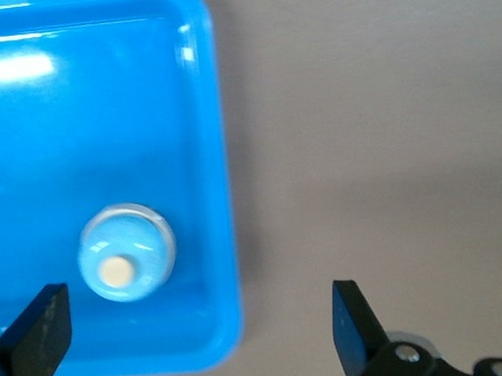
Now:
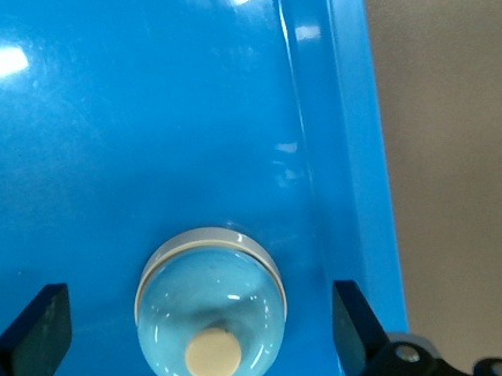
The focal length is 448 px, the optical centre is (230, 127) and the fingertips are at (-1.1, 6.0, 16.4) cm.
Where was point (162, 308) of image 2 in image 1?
[94, 244]
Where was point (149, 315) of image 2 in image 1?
[86, 247]
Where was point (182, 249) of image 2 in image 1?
[112, 214]
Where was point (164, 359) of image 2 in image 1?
[90, 270]
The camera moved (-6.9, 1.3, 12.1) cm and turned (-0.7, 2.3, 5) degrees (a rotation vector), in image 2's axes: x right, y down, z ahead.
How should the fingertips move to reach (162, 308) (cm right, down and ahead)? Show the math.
In image 1: (94, 244)
Lens distortion: small
With the camera's turn undone = (94, 244) rotated by (0.7, -2.3, -5) degrees = (85, 252)
Parallax in x = 85 - 162 = -77 px
Pixels from centre = 85 - 230 = -145 px
Depth = (focal length * move right - pixels from centre * move ahead) / parallax = (448 * (-6.9) - (-145) * 12.1) / (-77) = (-3091.2 - (-1754.5)) / (-77) = -1336.7 / (-77) = 17.4 cm
Right of the camera = (x - centre x) * depth / focal length = (162 - 230) * 17.4 / 448 = -2.6 cm
Down from the camera = (y - centre y) * depth / focal length = (308 - 127) * 17.4 / 448 = 7.0 cm
From the fingertips = (right, down, depth) - fingertips = (-2.6, 7.0, 17.4) - (-1.1, 6.0, 16.4) = (-1.5, 1.0, 1.0) cm
Between the fingers? maybe
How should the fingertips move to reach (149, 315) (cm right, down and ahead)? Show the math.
In image 1: (86, 247)
Lens distortion: small
With the camera's turn undone = (86, 247) rotated by (0.7, -2.3, -5) degrees = (77, 256)
Parallax in x = 77 - 149 = -72 px
Pixels from centre = 77 - 230 = -153 px
Depth = (focal length * move right - pixels from centre * move ahead) / parallax = (448 * (-6.9) - (-153) * 12.1) / (-72) = (-3091.2 - (-1851.3)) / (-72) = -1239.9 / (-72) = 17.2 cm
Right of the camera = (x - centre x) * depth / focal length = (149 - 230) * 17.2 / 448 = -3.1 cm
Down from the camera = (y - centre y) * depth / focal length = (315 - 127) * 17.2 / 448 = 7.2 cm
From the fingertips = (right, down, depth) - fingertips = (-3.1, 7.2, 17.2) - (-1.1, 6.0, 16.4) = (-2.0, 1.2, 0.8) cm
Between the fingers? maybe
